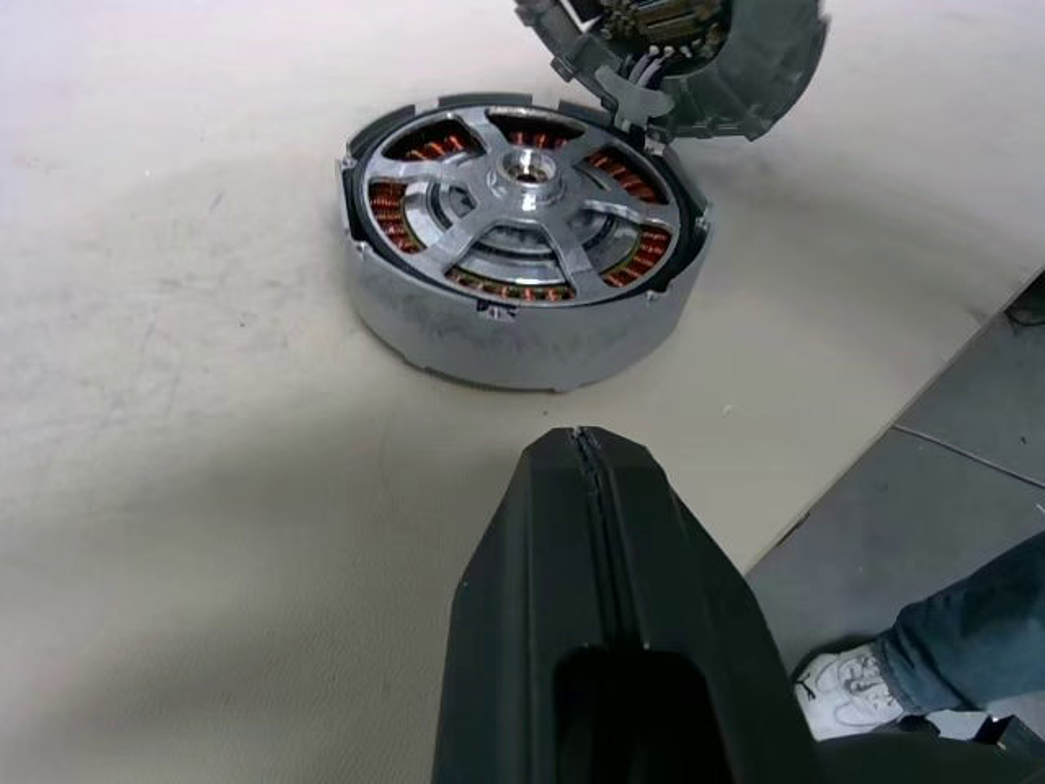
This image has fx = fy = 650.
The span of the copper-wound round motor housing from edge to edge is 0.090 m.
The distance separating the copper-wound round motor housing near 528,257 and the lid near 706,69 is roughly 0.068 m.
